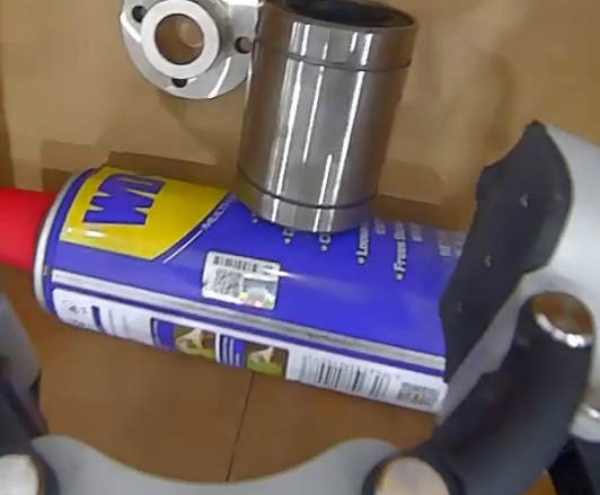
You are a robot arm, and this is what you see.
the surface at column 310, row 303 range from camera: 18.5 centimetres
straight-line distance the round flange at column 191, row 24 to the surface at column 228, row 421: 14.5 centimetres
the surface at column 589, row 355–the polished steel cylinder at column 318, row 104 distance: 10.5 centimetres
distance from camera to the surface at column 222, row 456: 19.2 centimetres
